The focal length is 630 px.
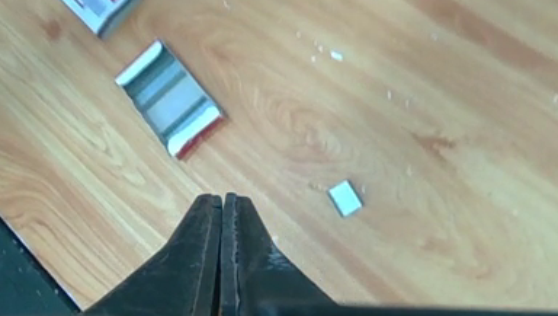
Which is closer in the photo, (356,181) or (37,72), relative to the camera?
(356,181)

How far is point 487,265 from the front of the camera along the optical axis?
318 mm

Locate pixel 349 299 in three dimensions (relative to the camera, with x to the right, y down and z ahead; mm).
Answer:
(36, 73, 331)

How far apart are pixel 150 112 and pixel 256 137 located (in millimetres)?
70

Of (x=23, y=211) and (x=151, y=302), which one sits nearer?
(x=151, y=302)

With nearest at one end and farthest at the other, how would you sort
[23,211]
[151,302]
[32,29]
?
[151,302] → [23,211] → [32,29]

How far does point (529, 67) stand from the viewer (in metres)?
0.334

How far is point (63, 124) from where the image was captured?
0.397 m

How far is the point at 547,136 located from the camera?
324 mm

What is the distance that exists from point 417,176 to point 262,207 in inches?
3.37

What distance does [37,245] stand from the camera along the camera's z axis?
38.3 cm

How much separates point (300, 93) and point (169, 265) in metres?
0.269

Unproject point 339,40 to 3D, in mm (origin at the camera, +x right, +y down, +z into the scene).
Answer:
(34, -68, 363)

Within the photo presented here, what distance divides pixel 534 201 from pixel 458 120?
0.054 metres

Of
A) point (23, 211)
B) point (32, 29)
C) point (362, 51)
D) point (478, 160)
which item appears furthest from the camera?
point (32, 29)

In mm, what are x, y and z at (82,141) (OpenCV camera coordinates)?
(-127, -10, 391)

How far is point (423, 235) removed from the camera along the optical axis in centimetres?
32.9

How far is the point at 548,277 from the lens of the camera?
0.311 metres

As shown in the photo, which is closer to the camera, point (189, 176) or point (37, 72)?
point (189, 176)

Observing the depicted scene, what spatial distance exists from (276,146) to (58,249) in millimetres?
151

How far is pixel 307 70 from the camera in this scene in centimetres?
36.3

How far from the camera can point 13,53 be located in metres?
0.420

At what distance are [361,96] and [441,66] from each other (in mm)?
45
